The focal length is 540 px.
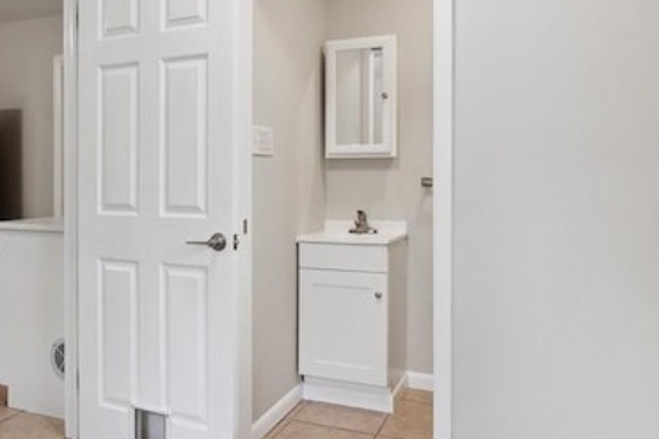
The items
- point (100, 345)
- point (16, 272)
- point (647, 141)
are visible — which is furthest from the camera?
point (16, 272)

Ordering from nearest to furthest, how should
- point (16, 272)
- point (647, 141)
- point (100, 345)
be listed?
point (647, 141) < point (100, 345) < point (16, 272)

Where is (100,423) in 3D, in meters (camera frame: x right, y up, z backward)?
(-0.96, -0.85, -2.29)

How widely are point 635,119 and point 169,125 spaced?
1.59 metres

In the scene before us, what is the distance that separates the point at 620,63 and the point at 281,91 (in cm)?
151

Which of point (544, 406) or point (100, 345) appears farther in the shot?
point (100, 345)

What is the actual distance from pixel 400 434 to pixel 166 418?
1093 mm

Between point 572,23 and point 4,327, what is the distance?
2.88 meters

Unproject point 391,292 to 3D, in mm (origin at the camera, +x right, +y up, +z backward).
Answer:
(320, -375, -2898)

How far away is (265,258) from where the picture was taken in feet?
8.34

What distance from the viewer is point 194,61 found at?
2.02 m

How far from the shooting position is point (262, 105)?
246cm

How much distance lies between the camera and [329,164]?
3.29 metres

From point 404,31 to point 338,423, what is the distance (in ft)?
7.08

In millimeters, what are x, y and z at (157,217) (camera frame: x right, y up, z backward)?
(-680, 10, -2110)

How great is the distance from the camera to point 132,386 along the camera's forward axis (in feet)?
7.23

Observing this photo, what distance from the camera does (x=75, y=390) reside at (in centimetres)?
240

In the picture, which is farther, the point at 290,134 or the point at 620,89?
the point at 290,134

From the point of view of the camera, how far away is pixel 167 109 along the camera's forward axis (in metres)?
2.07

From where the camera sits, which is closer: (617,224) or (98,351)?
(617,224)

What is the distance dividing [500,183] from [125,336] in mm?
1560

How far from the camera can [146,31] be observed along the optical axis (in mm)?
2079

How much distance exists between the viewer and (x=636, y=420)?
1.71 meters
